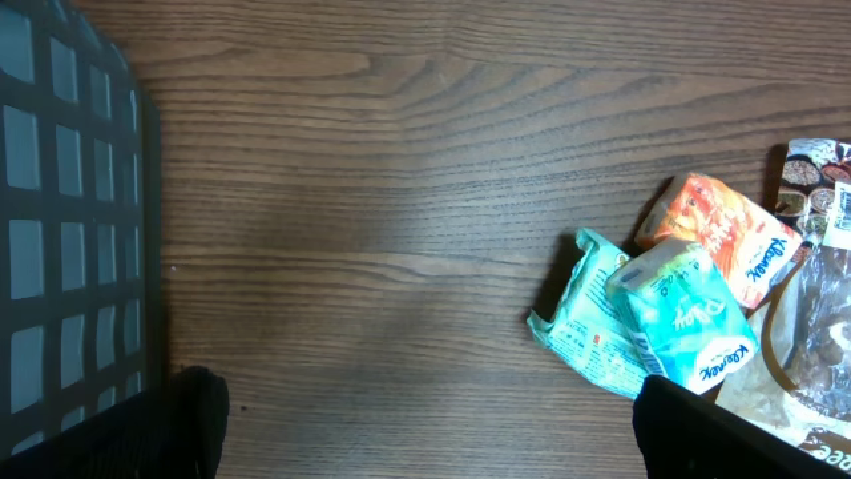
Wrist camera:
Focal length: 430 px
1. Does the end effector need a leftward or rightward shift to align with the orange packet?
right
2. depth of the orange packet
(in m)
0.251
